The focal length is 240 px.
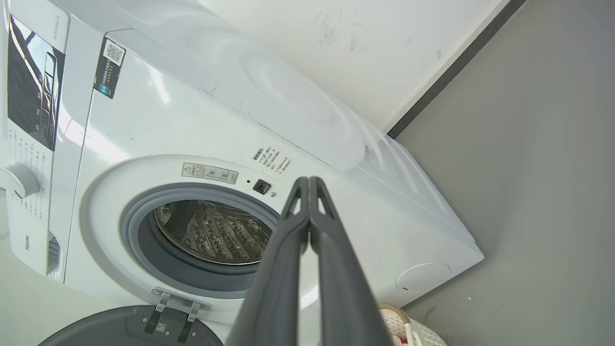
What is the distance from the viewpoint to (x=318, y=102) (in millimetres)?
602

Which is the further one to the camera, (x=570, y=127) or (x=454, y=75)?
(x=454, y=75)

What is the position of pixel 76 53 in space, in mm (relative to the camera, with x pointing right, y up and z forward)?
(-258, 132, 253)

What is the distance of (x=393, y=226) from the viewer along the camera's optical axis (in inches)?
15.97

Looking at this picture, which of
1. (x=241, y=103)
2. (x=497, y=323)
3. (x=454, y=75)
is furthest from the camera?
(x=454, y=75)

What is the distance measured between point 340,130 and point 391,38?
1.618ft

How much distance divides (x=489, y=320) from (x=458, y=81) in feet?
2.409

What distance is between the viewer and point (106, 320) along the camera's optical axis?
1.539 ft

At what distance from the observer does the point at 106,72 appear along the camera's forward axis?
264 mm

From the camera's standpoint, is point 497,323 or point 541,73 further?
point 541,73

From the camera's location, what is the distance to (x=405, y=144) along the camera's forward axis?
2.994 ft

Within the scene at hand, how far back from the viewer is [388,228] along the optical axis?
16.06 inches

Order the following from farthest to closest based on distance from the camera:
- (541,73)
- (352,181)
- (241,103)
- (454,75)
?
(454,75) > (541,73) > (352,181) > (241,103)

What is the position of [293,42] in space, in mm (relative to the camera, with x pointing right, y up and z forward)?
(-44, 439, 805)

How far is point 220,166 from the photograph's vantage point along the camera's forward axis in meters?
0.355

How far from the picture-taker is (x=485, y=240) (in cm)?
50.2

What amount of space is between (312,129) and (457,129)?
550mm

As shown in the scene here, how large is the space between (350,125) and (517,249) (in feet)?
1.446

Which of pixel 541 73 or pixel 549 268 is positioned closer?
pixel 549 268

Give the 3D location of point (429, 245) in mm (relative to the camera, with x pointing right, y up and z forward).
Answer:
(230, -141, 439)

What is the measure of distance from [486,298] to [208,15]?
878mm

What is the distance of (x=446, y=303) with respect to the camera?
0.510 metres

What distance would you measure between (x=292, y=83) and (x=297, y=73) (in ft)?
0.514
